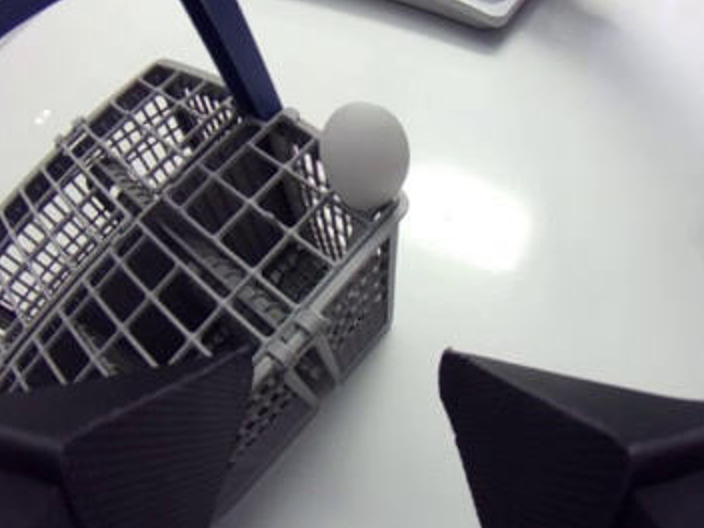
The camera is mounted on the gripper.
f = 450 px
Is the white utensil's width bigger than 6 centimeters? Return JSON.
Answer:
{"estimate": false}
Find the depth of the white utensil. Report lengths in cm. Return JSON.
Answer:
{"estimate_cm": 13}
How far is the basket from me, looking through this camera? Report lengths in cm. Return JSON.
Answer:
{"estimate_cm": 15}
